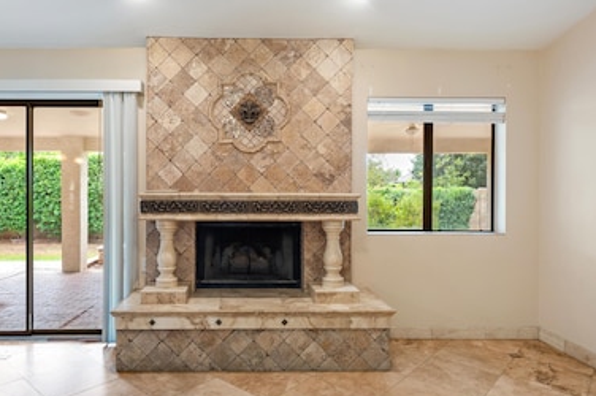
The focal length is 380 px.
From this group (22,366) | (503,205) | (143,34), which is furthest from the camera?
(503,205)

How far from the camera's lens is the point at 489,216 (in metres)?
3.89

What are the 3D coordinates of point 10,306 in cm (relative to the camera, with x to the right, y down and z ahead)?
(-290, 109, 345)

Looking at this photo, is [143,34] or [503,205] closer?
[143,34]

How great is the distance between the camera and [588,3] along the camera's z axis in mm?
3131

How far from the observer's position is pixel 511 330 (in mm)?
3731

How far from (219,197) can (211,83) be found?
1057 mm

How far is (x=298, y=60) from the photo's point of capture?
3.38 m

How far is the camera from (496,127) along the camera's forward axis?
388cm

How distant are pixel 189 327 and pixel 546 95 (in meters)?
3.62

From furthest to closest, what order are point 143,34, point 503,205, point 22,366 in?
point 503,205
point 143,34
point 22,366

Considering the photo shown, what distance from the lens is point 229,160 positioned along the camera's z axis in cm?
328

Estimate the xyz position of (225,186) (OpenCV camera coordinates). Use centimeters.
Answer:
(-66, -10, 327)

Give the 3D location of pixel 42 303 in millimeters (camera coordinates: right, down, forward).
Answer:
(-2554, 1046, 3450)

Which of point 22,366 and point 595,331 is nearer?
point 22,366

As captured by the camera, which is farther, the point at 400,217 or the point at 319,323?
the point at 400,217

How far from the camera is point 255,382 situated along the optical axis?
262 centimetres

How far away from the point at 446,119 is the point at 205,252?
2.51 m

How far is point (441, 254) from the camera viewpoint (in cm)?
368

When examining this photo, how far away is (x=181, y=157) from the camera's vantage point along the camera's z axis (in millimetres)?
3211

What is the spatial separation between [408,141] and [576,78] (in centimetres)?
131

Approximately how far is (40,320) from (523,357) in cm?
421

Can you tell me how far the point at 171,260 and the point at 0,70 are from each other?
2324 millimetres
